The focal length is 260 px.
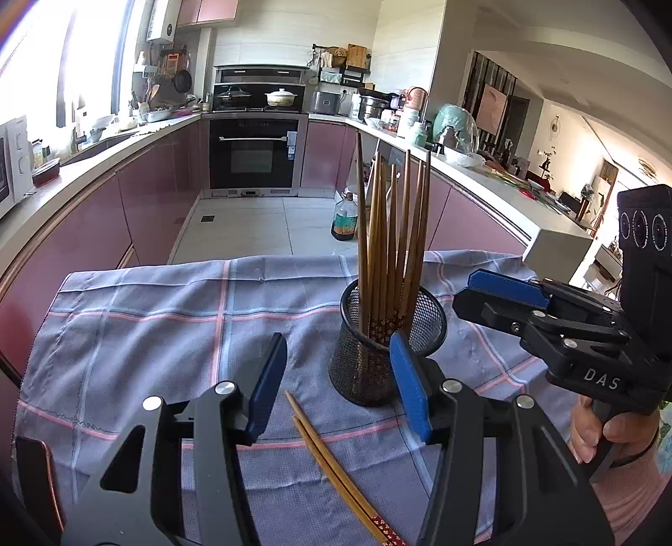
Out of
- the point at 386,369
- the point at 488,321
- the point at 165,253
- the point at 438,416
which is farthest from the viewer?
the point at 165,253

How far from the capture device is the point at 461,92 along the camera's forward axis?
1.307 metres

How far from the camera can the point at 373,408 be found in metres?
0.218

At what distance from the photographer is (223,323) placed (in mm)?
264

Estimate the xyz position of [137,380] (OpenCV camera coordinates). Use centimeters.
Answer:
(-19.7, 10.6, 17.9)

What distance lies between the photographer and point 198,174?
1817 millimetres

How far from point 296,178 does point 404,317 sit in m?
2.146

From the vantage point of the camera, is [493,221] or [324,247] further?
[324,247]

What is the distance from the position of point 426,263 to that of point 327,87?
2.446m

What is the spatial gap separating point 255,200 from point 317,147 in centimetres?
69.3

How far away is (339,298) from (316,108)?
82.20 inches

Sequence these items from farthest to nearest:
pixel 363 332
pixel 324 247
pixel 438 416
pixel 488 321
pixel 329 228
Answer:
pixel 329 228 → pixel 324 247 → pixel 363 332 → pixel 488 321 → pixel 438 416

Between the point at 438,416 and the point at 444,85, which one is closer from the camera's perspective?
the point at 438,416

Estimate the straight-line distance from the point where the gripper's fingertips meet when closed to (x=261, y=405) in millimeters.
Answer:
60

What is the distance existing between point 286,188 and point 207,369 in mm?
2155

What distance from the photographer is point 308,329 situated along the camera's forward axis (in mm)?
277

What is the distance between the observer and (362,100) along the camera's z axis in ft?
5.517

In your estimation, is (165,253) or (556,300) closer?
(556,300)

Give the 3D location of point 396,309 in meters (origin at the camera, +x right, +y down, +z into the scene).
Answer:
(0.051, 0.033, 0.223)

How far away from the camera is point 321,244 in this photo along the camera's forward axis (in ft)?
5.685

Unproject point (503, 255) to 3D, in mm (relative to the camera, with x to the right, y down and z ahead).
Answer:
(374, -38, 499)

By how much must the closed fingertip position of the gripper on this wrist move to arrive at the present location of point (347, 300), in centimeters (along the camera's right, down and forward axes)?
(0.7, -1.3, 6.8)

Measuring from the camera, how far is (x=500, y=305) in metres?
0.114

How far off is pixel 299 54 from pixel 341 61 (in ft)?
1.355

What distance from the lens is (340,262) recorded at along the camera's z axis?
383mm

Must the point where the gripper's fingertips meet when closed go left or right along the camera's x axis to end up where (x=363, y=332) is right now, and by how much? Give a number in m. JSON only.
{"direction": "right", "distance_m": 0.022}

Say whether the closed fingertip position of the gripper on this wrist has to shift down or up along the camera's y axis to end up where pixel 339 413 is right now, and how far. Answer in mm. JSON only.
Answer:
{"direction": "down", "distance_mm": 93}
